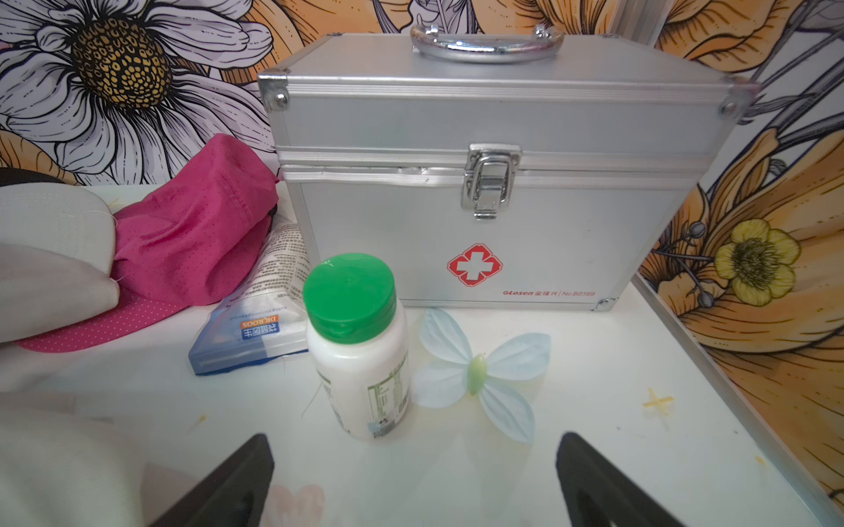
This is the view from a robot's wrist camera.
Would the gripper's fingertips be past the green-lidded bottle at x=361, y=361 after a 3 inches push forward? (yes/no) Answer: Yes
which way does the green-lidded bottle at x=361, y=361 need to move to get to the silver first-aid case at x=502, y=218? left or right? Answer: Right
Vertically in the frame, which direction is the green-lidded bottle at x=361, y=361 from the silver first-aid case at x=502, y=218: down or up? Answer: Down
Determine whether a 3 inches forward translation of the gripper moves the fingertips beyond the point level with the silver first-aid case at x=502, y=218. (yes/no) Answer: No
